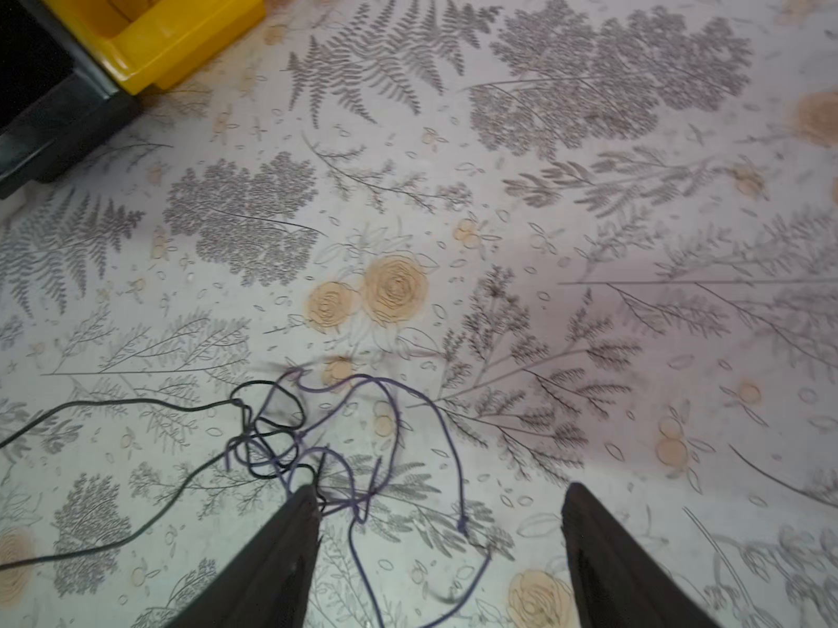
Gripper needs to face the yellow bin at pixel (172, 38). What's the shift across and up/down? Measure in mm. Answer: 181 millimetres left, 132 millimetres up
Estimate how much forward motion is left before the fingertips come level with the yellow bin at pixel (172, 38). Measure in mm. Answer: 234 millimetres
